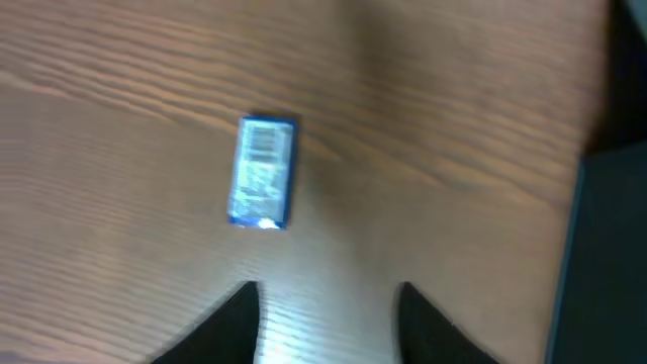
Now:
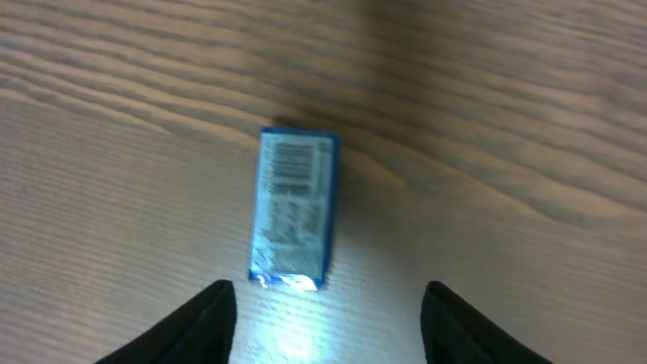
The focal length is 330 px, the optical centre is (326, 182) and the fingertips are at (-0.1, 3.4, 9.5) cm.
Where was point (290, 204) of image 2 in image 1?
[261, 169]
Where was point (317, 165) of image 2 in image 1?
[282, 142]
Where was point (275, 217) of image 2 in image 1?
[251, 178]
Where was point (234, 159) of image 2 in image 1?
[220, 141]
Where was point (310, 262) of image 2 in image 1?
[275, 209]
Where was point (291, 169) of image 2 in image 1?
[263, 145]
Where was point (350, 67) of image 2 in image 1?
[307, 79]
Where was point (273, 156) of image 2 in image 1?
[250, 135]
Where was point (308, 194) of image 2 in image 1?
[275, 162]
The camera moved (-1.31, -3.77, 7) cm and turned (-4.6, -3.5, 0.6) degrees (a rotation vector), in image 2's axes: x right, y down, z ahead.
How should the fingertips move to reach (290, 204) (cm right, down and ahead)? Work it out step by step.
Same point in image 1: (261, 169)
Lens distortion: small
Without the rotation = (261, 169) rotated by (4.6, 3.5, -0.6) degrees = (281, 143)
Parallax in y = 143 - 204 = -61 px
Pixels from centre = 143 - 182 = -39 px
Depth = (focal length * move down - pixels from centre * move ahead) / parallax = (330 * (-3.77) - (-39) * 7) / (-61) = (-1244.1 - (-273)) / (-61) = -971.1 / (-61) = 15.9 cm
Right of the camera = (x - centre x) * depth / focal length = (290 - 326) * 15.9 / 330 = -1.7 cm
Down from the camera = (y - centre y) * depth / focal length = (204 - 182) * 15.9 / 330 = 1.1 cm
Offset = (right, down, depth) - fingertips = (-1.7, 1.1, 15.9) - (-0.1, 3.4, 9.5) = (-1.6, -2.3, 6.4) cm
Between the fingers? no
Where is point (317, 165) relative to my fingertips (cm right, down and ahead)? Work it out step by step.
Same point in image 1: (282, 142)
Lens distortion: small
Without the rotation = (282, 142) rotated by (4.6, 3.5, -0.6) degrees = (301, 115)
Parallax in y = 115 - 165 = -50 px
Pixels from centre = 115 - 182 = -67 px
Depth = (focal length * move down - pixels from centre * move ahead) / parallax = (330 * (-3.77) - (-67) * 7) / (-50) = (-1244.1 - (-469)) / (-50) = -775.1 / (-50) = 15.5 cm
Right of the camera = (x - centre x) * depth / focal length = (317 - 326) * 15.5 / 330 = -0.4 cm
Down from the camera = (y - centre y) * depth / focal length = (165 - 182) * 15.5 / 330 = -0.8 cm
Offset = (right, down, depth) - fingertips = (-0.4, -0.8, 15.5) - (-0.1, 3.4, 9.5) = (-0.3, -4.2, 6.0) cm
Between the fingers? no
